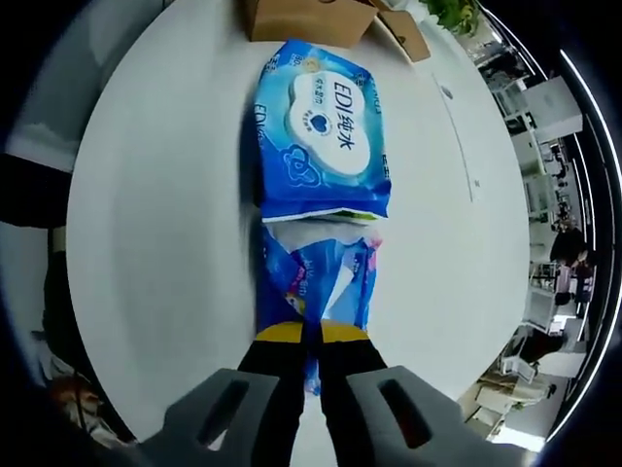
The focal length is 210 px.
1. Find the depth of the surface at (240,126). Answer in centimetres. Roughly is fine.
16cm
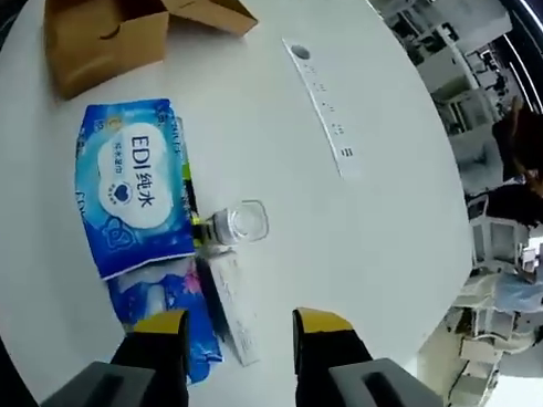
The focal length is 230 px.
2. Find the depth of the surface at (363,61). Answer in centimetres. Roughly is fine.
46cm
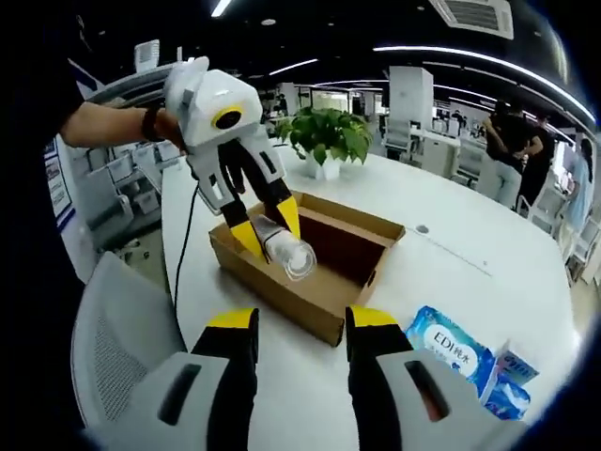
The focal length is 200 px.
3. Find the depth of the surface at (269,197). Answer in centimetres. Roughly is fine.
20cm
